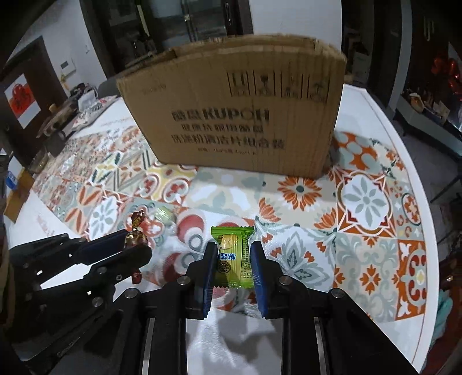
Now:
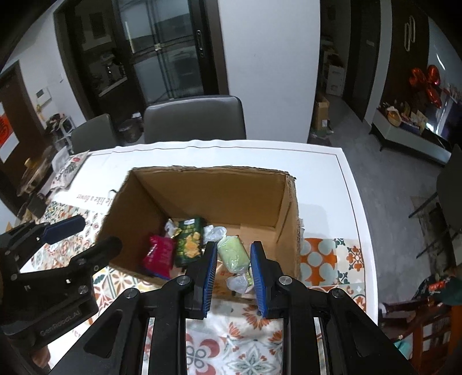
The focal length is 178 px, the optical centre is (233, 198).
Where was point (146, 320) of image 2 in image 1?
on the gripper
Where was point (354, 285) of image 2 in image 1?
[400, 182]
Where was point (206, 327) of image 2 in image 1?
[227, 205]
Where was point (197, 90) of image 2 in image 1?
hidden
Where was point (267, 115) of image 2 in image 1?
hidden
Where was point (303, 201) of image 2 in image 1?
hidden
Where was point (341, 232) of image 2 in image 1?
[375, 135]
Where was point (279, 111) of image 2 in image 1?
hidden
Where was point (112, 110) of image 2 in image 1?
hidden
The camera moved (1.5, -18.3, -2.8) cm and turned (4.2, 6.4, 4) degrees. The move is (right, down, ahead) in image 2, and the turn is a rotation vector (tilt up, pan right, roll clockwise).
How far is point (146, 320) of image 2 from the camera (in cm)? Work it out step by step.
Match in image 1: it moves with the camera, so can't triangulate
Depth ≈ 6.0 cm
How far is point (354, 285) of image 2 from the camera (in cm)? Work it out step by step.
Match in image 1: (400, 182)
Lens distortion: too large to triangulate
Depth ≈ 23.8 cm
